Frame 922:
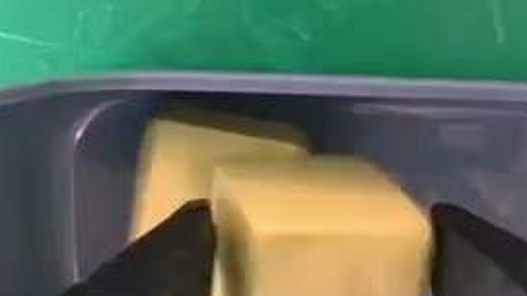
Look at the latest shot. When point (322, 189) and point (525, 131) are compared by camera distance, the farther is point (525, 131).
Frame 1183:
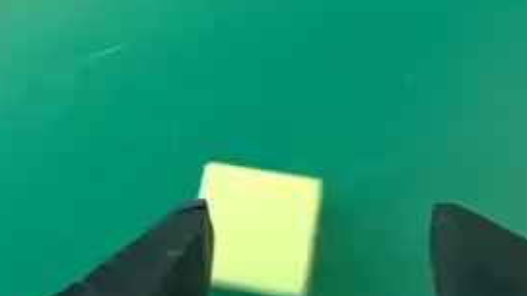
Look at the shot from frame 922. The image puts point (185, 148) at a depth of 4.8 inches.
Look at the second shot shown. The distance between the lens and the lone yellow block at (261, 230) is 6.2 inches.
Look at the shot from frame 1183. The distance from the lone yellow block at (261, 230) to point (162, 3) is 3.6 inches.
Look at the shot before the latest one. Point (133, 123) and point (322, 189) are 2.0 inches apart.
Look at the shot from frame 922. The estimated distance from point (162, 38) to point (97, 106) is 0.8 inches.
